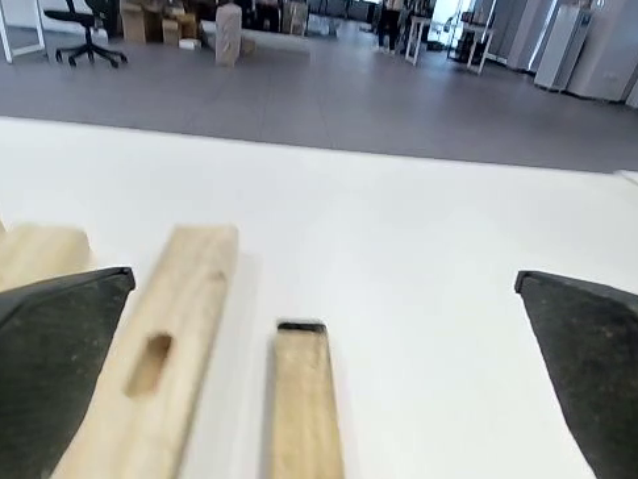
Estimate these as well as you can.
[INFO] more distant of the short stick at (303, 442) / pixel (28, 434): The short stick at (303, 442)
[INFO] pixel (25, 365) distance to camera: 0.063 metres
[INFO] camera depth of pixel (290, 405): 0.143 metres
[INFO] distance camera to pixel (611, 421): 0.066 metres
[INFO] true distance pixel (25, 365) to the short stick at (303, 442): 0.092 metres
